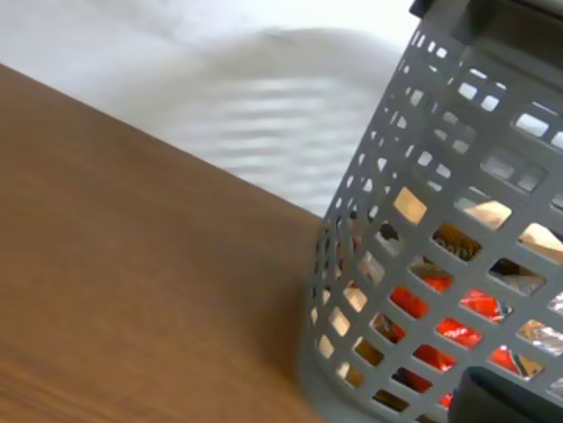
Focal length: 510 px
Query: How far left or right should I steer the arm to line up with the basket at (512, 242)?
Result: Right by 15.1 centimetres
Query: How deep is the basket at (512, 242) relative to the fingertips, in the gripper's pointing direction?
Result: Around 14.7 centimetres
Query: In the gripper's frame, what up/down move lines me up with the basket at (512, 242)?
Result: Down by 4.7 centimetres
